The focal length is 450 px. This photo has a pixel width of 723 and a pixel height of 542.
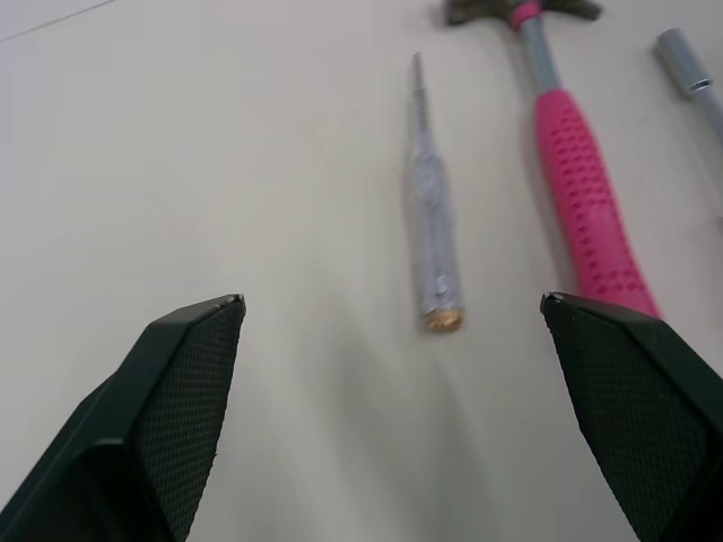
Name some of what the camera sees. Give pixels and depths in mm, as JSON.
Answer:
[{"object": "tester pen", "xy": [432, 243], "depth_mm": 155}]

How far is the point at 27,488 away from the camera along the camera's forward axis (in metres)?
0.054

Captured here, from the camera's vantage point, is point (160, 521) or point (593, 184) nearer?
point (160, 521)

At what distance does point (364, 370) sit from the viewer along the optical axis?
145 mm

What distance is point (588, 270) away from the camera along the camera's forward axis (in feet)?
0.473

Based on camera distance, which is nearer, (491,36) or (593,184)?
(593,184)

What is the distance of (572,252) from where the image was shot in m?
0.152

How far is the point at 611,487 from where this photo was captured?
2.92 inches

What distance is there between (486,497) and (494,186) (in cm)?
11.0

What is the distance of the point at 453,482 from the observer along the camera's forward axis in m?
0.126

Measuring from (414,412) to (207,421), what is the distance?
0.076m

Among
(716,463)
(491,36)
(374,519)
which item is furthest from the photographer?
(491,36)

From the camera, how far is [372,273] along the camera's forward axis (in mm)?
161

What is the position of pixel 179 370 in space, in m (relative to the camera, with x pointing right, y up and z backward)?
(-0.027, -0.015, -0.067)

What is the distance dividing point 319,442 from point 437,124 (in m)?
0.134

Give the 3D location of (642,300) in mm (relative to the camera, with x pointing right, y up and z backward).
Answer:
(87, -9, -136)

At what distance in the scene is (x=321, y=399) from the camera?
0.142 metres
